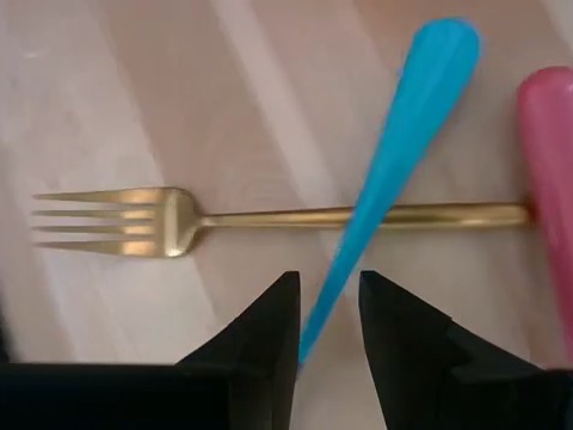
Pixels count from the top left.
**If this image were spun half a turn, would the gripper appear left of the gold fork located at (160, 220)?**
yes

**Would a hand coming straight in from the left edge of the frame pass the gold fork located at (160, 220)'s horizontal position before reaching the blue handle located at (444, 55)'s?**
yes

